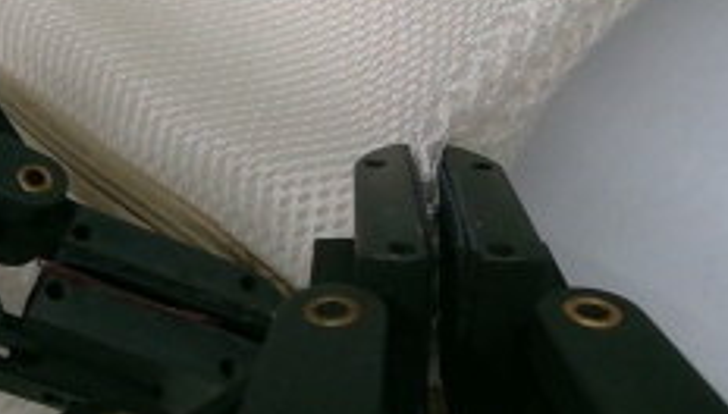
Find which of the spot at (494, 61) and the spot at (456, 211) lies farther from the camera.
The spot at (494, 61).
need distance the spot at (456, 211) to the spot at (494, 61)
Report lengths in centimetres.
About 3.7 cm.
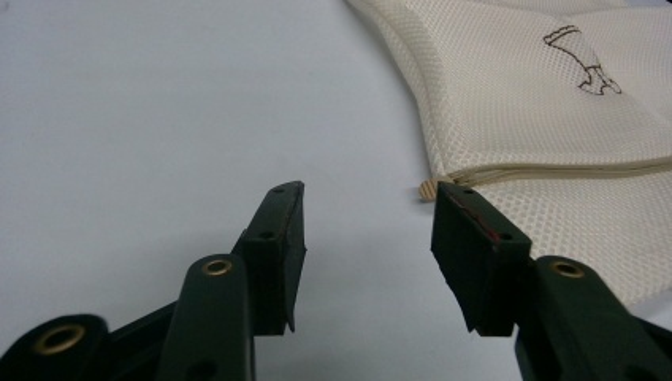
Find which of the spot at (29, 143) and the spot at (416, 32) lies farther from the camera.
The spot at (416, 32).
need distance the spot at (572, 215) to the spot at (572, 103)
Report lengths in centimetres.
About 11.6 cm.
